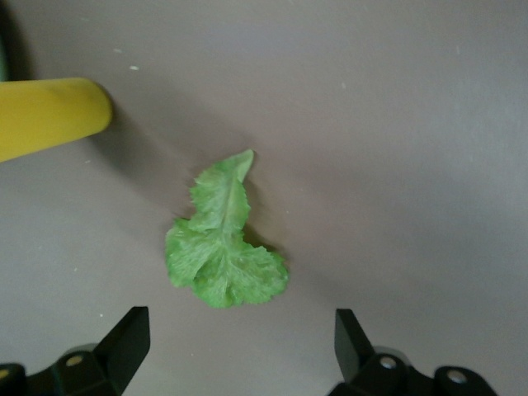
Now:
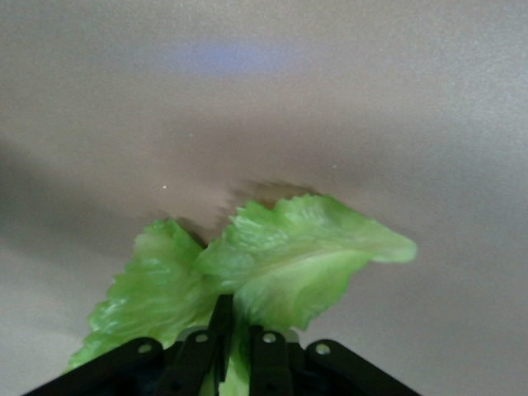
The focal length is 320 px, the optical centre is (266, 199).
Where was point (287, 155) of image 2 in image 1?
[280, 177]
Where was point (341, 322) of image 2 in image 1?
[291, 270]
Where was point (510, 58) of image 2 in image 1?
[389, 160]
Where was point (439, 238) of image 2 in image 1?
[347, 236]
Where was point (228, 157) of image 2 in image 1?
[252, 172]
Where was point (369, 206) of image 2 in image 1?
[315, 211]
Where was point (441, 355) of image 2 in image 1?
[341, 303]
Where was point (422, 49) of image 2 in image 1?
[351, 146]
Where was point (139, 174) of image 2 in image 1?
[208, 169]
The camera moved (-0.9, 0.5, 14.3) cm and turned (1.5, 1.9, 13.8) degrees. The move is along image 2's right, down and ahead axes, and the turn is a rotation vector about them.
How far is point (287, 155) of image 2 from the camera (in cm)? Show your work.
Match in image 1: (280, 177)
Lens distortion: small
With the camera's turn undone = (280, 177) rotated by (-1.5, -1.9, -13.8) degrees = (265, 184)
Disparity in y = 184 − 155 = 29 px
Pixels from centre = 184 − 199 = -15 px
Depth = (focal length × move down − pixels from centre × move ahead) / disparity = (320 × 0.5 − (-15) × 14.3) / 29 = (160 − (-214.5)) / 29 = 374.5 / 29 = 12.9 cm
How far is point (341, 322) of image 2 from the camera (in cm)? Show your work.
Match in image 1: (291, 270)
Lens distortion: small
With the camera's turn undone = (291, 270) rotated by (-1.5, -1.9, -13.8) degrees = (298, 272)
Disparity in y = 272 − 322 = -50 px
Pixels from centre = 272 − 199 = 73 px
Depth = (focal length × move down − pixels from centre × move ahead) / disparity = (320 × 0.5 − 73 × 14.3) / (-50) = (160 − 1043.9) / (-50) = -883.9 / (-50) = 17.7 cm
